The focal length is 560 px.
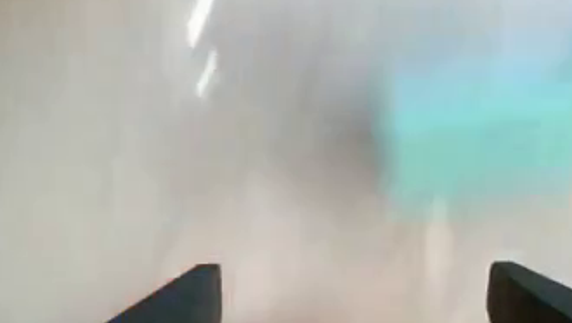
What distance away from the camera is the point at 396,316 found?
0.671 ft

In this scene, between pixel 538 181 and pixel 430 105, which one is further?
pixel 538 181

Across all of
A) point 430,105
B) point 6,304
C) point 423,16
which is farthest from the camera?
point 6,304

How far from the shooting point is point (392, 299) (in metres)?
0.203

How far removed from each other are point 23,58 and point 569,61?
0.592ft

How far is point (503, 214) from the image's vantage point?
0.196 m

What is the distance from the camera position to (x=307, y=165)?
0.641 feet

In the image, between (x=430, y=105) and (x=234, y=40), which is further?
(x=234, y=40)

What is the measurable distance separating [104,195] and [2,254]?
45 millimetres

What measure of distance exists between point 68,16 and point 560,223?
0.596 feet

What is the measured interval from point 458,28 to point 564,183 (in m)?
0.066

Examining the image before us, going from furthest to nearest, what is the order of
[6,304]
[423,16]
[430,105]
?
[6,304] > [423,16] > [430,105]

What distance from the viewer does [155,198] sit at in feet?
0.657

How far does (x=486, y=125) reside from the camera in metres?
0.161

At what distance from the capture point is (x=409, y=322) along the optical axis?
0.205 meters

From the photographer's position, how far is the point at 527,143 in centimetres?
16.2

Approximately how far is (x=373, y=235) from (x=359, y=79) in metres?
0.055

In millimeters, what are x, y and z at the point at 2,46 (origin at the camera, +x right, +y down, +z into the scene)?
(-92, -37, 192)

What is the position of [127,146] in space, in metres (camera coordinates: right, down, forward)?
(-0.054, -0.005, 0.197)

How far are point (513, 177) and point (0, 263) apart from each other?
18.6cm

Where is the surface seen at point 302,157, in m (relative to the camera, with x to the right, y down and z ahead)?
(0.006, -0.001, 0.195)

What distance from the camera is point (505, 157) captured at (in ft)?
0.541

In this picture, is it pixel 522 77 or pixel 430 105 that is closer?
pixel 430 105
